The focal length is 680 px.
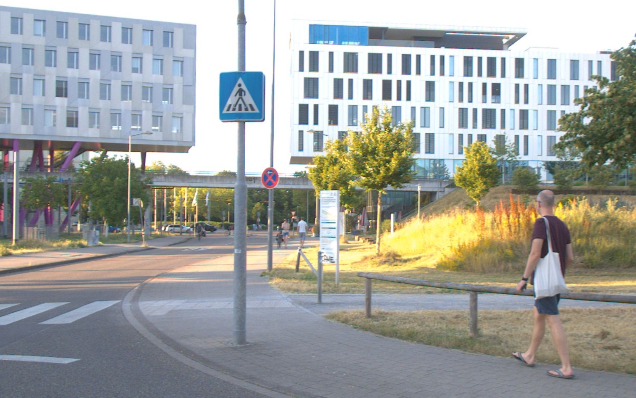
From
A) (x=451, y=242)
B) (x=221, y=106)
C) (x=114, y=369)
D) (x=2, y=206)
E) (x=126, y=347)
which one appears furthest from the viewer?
(x=2, y=206)

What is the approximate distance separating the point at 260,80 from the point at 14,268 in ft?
68.5

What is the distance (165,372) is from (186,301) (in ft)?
21.5

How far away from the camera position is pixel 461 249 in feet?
67.1

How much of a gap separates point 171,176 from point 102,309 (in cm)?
6882

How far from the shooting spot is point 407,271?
20.9m

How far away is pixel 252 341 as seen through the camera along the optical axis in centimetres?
908

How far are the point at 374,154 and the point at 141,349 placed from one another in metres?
16.3

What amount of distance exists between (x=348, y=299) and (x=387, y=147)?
10404 mm

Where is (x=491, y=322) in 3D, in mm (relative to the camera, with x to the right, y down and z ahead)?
(2667, 1802, 10265)

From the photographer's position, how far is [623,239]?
19.9m

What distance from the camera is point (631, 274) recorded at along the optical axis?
727 inches

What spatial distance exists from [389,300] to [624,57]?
20.8 feet

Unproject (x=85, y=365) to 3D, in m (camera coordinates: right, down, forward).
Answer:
(-2.63, 1.79, 7.76)

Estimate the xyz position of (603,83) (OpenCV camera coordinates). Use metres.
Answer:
(4.06, -1.56, 9.53)

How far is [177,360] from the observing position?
310 inches

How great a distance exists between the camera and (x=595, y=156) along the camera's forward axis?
30.3 feet

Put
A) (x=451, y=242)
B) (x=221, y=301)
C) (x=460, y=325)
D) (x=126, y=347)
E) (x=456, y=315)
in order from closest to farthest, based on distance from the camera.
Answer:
(x=126, y=347) < (x=460, y=325) < (x=456, y=315) < (x=221, y=301) < (x=451, y=242)

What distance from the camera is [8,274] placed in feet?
79.5

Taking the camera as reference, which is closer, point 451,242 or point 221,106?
point 221,106

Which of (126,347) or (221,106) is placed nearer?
(221,106)

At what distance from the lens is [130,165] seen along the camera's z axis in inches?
2582

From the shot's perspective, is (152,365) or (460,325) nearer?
(152,365)
